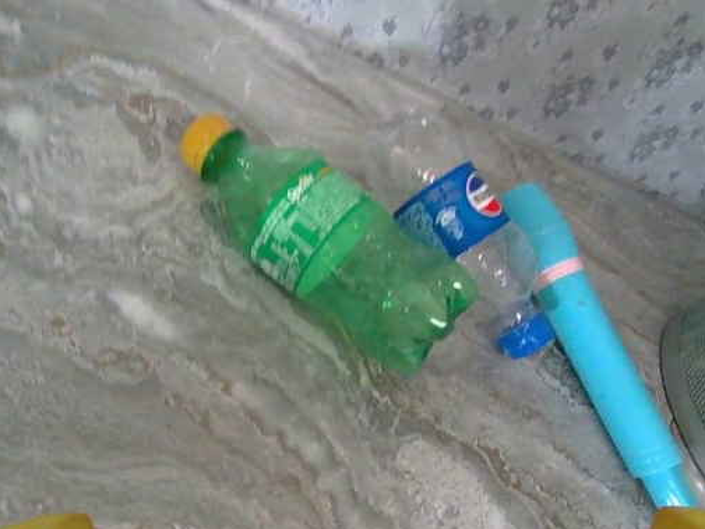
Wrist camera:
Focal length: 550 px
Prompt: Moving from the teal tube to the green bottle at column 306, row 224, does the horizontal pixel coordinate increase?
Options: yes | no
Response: no

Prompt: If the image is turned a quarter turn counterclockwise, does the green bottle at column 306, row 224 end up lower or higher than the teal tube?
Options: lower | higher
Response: lower

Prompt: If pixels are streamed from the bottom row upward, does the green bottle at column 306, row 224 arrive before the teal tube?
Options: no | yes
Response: no

